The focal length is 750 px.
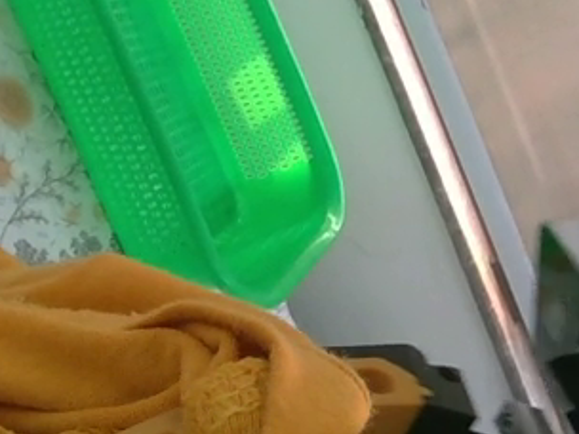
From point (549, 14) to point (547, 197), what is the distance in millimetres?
175

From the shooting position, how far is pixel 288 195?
715 millimetres

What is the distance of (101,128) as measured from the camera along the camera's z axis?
51.4cm

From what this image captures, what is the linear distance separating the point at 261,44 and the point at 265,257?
206 millimetres

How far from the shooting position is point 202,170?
69.0cm

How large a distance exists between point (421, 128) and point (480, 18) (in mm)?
127

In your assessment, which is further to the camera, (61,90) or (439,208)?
(439,208)

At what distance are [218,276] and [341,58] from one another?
1.301 feet

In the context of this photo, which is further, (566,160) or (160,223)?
(566,160)

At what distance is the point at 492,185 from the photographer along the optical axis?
0.776m

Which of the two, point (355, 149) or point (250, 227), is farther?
point (355, 149)

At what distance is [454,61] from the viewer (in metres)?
0.756

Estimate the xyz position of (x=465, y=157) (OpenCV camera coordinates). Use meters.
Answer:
(0.176, -0.062, 0.778)

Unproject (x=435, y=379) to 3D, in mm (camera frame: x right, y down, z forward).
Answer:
(39, 44, 211)

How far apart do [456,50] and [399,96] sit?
0.259 feet

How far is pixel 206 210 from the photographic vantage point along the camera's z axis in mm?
674

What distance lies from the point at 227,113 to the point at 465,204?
10.60 inches

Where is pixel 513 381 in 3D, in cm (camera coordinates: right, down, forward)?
(23.6, 17.4, 84.1)

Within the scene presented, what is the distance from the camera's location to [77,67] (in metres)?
0.503

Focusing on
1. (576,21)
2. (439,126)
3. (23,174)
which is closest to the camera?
(23,174)

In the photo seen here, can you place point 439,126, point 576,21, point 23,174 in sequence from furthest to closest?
point 439,126
point 576,21
point 23,174

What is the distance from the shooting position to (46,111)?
0.529 m

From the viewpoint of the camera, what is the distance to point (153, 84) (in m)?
0.656
